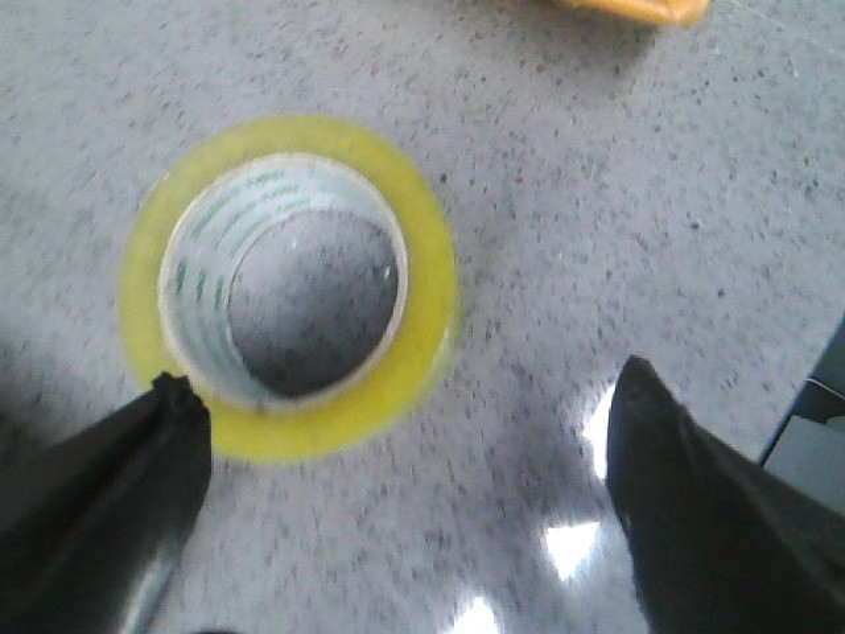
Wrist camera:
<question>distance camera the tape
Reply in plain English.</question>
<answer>The tape is at a depth of 0.219 m.</answer>
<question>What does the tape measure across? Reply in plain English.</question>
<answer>Width-wise, the tape comes in at 0.109 m.</answer>
